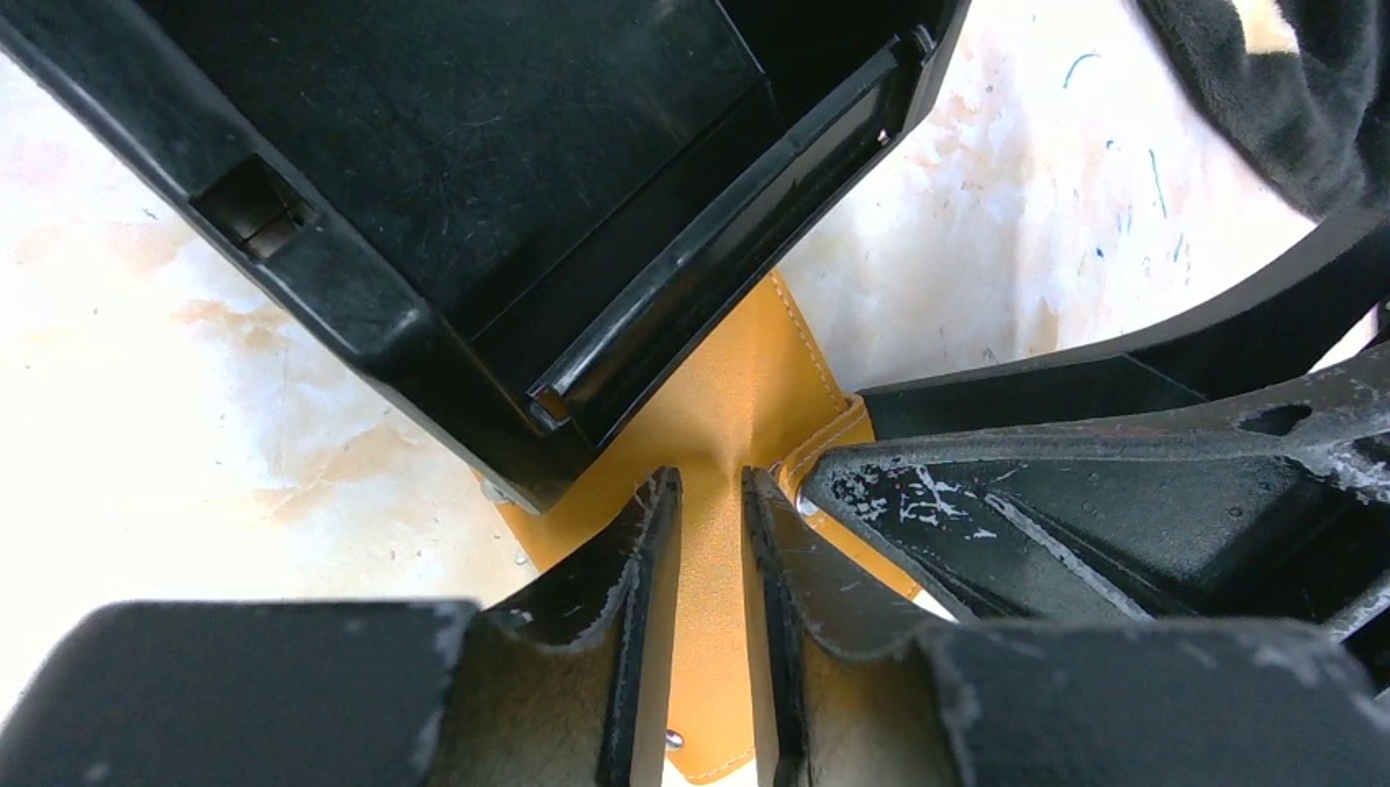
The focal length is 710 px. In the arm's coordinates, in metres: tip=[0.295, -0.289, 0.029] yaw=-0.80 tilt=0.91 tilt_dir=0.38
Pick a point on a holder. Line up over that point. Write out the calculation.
Holder: at (738, 394)
Going straight down, the gripper lands at: (694, 481)
Error right in the image ≈ 0.010 m
Error up in the image ≈ 0.018 m
Image right, in the arm's axes = (cos(yaw), sin(yaw)) = (cos(-0.80), sin(-0.80)) = (0.697, -0.717)
Image up, in the arm's axes = (-sin(yaw), cos(yaw)) = (0.717, 0.697)
Move = error right × image right + error up × image up = 0.010 × (0.697, -0.717) + 0.018 × (0.717, 0.697) = (0.020, 0.005) m
New position = tip + move = (0.295, -0.289) + (0.020, 0.005) = (0.315, -0.284) m
Length of the move = √(0.020² + 0.005²) = 0.021 m
Already lined up (within 0.02 m)? 0.021 ≥ 0.02, so no
